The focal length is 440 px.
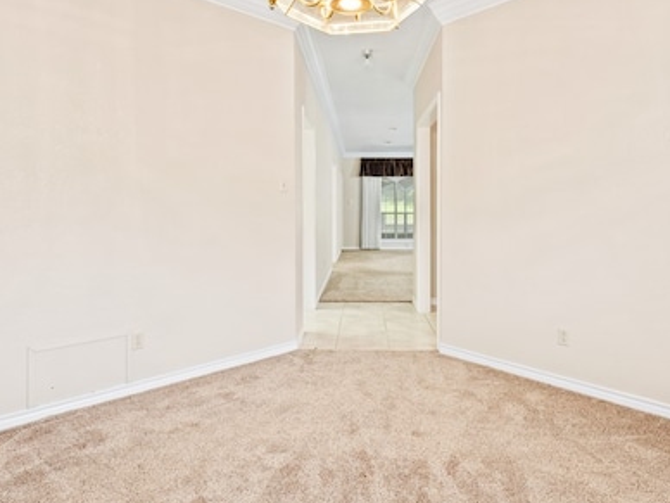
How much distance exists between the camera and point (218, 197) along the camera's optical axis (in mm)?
3163

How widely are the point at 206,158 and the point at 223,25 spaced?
960 mm

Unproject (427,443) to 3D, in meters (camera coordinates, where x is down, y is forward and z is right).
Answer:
(0.92, 2.19, 0.46)

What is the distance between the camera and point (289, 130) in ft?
11.5

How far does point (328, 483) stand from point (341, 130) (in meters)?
7.61

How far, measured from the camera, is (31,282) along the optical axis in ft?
8.14

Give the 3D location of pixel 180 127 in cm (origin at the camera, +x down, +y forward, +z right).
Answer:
(-84, 293, -102)

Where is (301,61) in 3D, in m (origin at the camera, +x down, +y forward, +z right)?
(-1.73, 3.88, -0.29)

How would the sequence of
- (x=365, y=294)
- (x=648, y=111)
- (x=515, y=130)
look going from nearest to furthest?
(x=648, y=111)
(x=515, y=130)
(x=365, y=294)

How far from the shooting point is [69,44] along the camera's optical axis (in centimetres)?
249

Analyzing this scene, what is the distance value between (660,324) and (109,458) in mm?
2873

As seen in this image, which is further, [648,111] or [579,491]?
[648,111]

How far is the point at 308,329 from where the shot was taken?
172 inches

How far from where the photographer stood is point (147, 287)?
290cm

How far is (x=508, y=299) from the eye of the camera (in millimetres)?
3097

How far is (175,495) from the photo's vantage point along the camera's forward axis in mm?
1861

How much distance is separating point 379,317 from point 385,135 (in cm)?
546

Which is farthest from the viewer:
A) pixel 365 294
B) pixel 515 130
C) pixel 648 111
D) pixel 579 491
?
pixel 365 294

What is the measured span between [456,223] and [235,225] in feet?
5.56

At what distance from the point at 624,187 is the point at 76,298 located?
3.21 meters

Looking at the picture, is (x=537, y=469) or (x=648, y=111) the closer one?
(x=537, y=469)

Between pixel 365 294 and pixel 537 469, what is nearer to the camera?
pixel 537 469

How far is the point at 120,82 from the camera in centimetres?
267
